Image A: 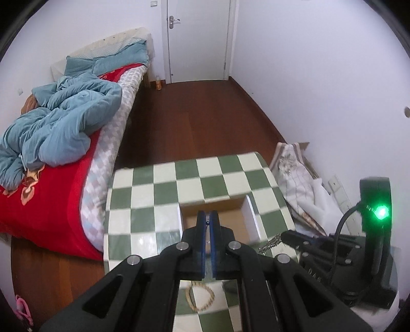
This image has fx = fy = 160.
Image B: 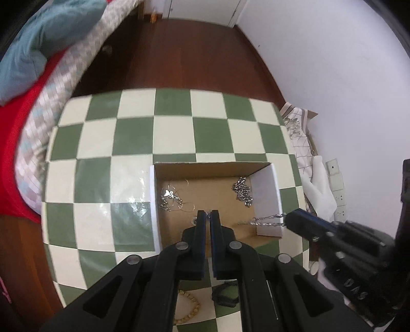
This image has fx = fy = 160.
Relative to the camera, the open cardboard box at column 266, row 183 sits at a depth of 249 millimetres.
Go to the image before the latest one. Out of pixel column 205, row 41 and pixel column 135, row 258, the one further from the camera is pixel column 205, row 41.
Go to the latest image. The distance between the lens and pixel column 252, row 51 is 1246 millimetres.
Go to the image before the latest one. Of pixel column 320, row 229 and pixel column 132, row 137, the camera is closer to pixel column 320, row 229.
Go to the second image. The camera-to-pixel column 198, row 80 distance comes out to 944 millimetres.
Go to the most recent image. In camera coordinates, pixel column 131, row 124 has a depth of 266 millimetres.
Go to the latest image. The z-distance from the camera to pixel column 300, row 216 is 123 millimetres.
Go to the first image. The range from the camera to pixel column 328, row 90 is 634 millimetres.
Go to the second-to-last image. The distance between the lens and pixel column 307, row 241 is 152 millimetres.
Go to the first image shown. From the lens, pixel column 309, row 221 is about 661 millimetres away.
